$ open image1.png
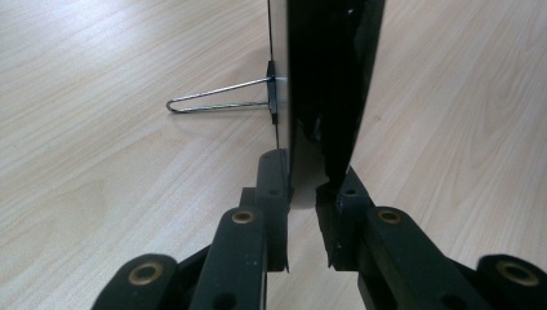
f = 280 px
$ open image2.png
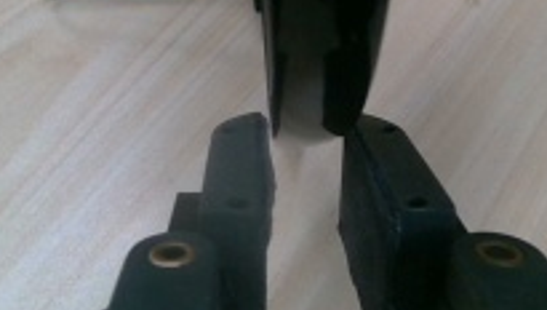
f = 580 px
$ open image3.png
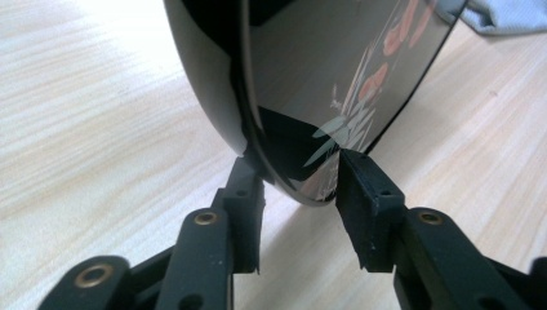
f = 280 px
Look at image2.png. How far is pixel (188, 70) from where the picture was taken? 0.19 m or so.
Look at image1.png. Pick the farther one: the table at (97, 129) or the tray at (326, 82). Probably the table.
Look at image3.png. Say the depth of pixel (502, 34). Roughly 0.25 m from the viewpoint.
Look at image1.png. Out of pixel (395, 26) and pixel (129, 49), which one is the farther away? Farther: pixel (395, 26)
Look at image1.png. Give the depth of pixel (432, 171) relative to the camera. Pixel (432, 171) sits about 0.21 m away.
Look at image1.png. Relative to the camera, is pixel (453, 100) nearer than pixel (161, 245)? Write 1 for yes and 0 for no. 0
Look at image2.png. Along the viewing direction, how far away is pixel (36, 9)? About 0.19 m from the camera.
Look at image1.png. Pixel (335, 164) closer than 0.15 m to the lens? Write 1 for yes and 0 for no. 1
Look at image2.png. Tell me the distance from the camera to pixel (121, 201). Pixel (121, 201) sits about 0.17 m away.
